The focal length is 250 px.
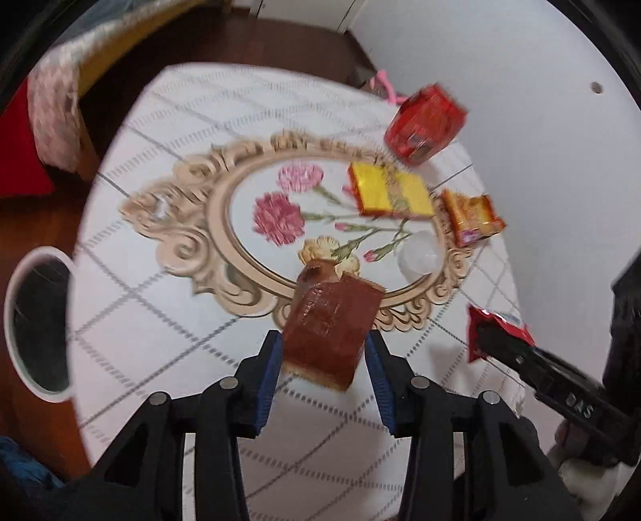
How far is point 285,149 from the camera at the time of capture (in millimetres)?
221

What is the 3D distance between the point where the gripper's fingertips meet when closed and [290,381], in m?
0.059

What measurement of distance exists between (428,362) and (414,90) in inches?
50.08

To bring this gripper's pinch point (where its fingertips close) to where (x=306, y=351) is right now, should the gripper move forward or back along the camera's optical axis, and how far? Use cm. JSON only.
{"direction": "forward", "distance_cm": 3.7}

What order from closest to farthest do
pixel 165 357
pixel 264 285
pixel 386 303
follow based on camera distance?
1. pixel 165 357
2. pixel 264 285
3. pixel 386 303

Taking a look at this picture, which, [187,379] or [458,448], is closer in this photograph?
[187,379]

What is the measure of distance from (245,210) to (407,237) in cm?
16.5

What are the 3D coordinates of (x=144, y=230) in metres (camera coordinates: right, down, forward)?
(-0.136, -0.032, 0.150)

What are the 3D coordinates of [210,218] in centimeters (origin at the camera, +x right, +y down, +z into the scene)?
(-8.7, -4.2, 17.4)

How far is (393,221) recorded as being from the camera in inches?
9.67

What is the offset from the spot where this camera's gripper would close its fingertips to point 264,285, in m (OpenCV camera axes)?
(-0.042, -0.025, 0.046)

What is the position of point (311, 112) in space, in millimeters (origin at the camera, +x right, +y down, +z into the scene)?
(-14, -196, 255)

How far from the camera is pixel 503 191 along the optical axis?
0.599 meters

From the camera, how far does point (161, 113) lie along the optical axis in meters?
0.179

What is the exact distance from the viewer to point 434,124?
0.743 ft

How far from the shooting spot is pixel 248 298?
169 mm

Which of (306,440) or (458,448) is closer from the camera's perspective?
(306,440)

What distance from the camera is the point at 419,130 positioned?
0.243 metres

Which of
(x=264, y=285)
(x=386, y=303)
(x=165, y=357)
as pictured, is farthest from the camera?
(x=386, y=303)

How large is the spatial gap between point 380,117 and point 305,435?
40.0 centimetres

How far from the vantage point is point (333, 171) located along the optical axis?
236mm

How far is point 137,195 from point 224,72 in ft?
0.721

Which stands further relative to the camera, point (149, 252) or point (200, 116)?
point (200, 116)

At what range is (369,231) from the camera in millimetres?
229

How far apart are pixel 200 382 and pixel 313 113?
301 millimetres

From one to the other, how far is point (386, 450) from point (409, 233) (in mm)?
219

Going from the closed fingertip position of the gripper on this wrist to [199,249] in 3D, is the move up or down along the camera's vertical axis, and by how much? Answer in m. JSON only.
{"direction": "up", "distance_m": 0.052}
